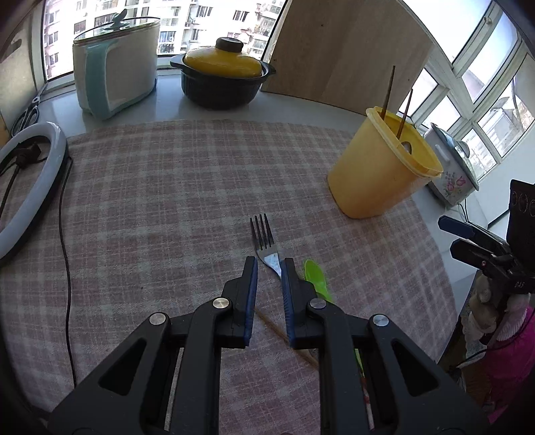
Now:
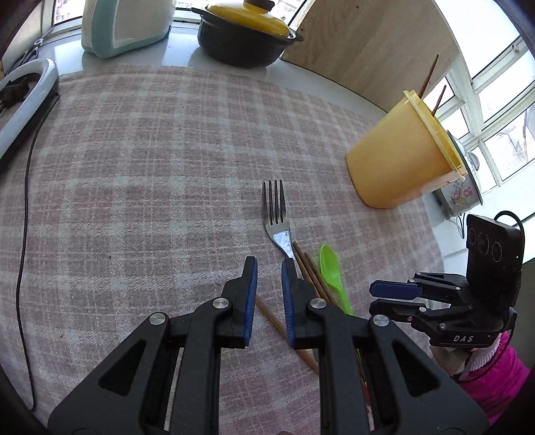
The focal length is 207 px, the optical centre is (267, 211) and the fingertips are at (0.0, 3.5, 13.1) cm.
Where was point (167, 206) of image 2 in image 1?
[179, 246]
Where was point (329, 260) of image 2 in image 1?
[314, 272]
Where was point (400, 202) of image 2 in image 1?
[385, 209]
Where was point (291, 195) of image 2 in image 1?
[277, 223]
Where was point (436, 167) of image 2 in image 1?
[402, 178]
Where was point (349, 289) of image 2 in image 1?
[336, 294]
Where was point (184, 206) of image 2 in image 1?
[192, 244]
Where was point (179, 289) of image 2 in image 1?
[195, 305]
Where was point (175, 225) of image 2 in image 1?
[187, 259]
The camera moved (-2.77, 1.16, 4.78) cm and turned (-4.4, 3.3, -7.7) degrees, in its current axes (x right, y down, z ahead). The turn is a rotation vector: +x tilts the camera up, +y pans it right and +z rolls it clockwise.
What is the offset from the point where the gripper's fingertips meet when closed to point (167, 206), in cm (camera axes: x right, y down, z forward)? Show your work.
In image 1: (179, 246)
Lens distortion: too large to triangulate
Depth ≈ 14.6 cm
Right of the camera ≈ -7.8 cm
Down from the camera ≈ -0.4 cm
Offset = (right, down, depth) − fingertips = (-7.8, -0.4, 14.6) − (0.0, 3.5, 13.1) = (-7.8, -3.9, 1.5) cm
Between the fingers? no
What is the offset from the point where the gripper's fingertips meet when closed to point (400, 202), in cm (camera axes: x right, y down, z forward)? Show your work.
In image 1: (385, 209)
Lens distortion: too large to triangulate
Depth ≈ 26.0 cm
Right of the camera ≈ 19.6 cm
Down from the camera ≈ -1.3 cm
Offset = (right, down, depth) − fingertips = (19.6, -1.3, 26.0) − (0.0, 3.5, 13.1) = (19.6, -4.8, 12.9) cm
Between the fingers? no
